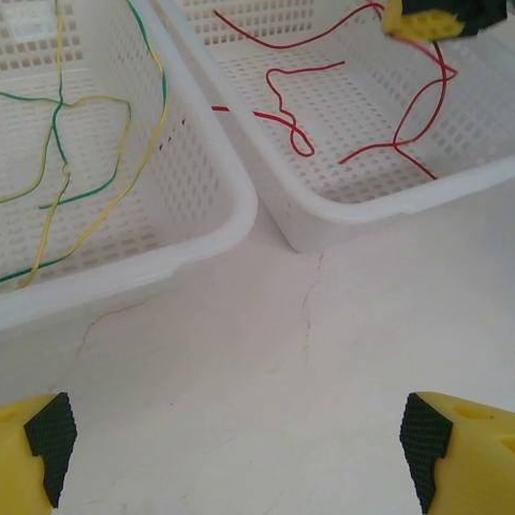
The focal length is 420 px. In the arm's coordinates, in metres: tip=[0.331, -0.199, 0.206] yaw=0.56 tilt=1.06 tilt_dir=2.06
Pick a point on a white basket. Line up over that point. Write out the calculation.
White basket: pixel (503, 126)
Spot straight below the gripper: (197, 498)
Gap right in the picture: about 0.251 m
Gap up in the picture: about 0.276 m
Picture right, in the arm's axes = (cos(yaw), sin(yaw)) = (cos(0.56), sin(0.56)) = (0.847, 0.531)
Picture up, in the arm's axes = (-sin(yaw), cos(yaw)) = (-0.531, 0.847)
Move = gap right * picture right + gap up * picture up = 0.251 * (0.847, 0.531) + 0.276 * (-0.531, 0.847) = (0.066, 0.367) m
Target = tip + move = (0.331, -0.199) + (0.066, 0.367) = (0.397, 0.168) m
Distance to move = sqrt(0.066^2 + 0.367^2) = 0.373 m
Already lined up (within 0.02 m)? 0.373 >= 0.02, so no
